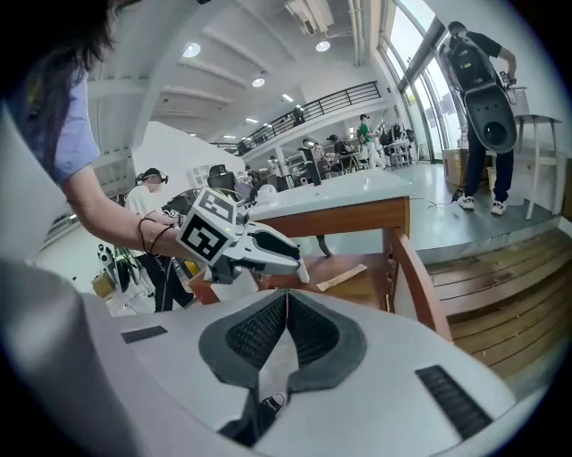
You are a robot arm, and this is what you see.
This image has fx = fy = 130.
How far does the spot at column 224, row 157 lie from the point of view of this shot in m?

4.78 metres

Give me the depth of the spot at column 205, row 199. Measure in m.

0.17 metres

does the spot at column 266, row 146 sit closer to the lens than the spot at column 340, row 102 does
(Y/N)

N

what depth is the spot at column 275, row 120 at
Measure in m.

5.62 metres

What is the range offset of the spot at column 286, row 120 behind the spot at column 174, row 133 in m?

2.63 metres

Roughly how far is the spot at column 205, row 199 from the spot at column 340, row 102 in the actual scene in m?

6.91 metres

